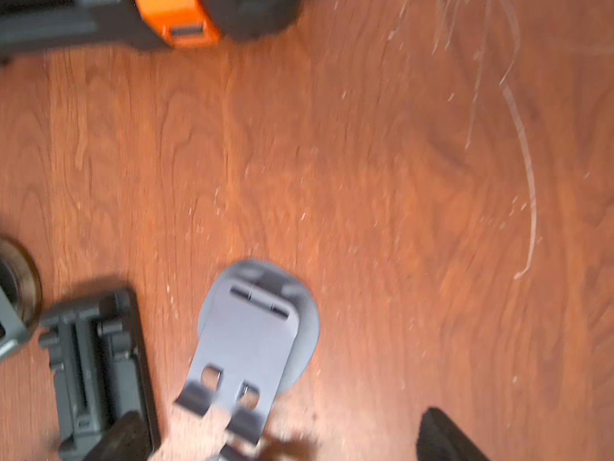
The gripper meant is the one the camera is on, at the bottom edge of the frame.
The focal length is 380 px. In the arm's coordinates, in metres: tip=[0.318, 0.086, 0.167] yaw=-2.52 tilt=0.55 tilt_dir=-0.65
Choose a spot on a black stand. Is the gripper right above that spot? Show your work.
Black stand: at (97, 372)
Going straight down, the gripper lands at: (330, 316)
Offset right in the image: about -0.158 m
Offset up in the image: about -0.038 m
Image right, in the arm's axes = (cos(yaw), sin(yaw)) = (cos(-2.52), sin(-2.52)) = (-0.813, -0.582)
Image up, in the arm's axes = (-sin(yaw), cos(yaw)) = (0.582, -0.813)
Move = offset right * image right + offset up * image up = -0.158 * (-0.813, -0.582) + (-0.038) * (0.582, -0.813) = (0.106, 0.123) m
Target = tip + move = (0.318, 0.086) + (0.106, 0.123) = (0.424, 0.209) m
Length of the move = sqrt(0.106^2 + 0.123^2) = 0.162 m
Lined up (within 0.02 m)? 0.162 >= 0.02, so no
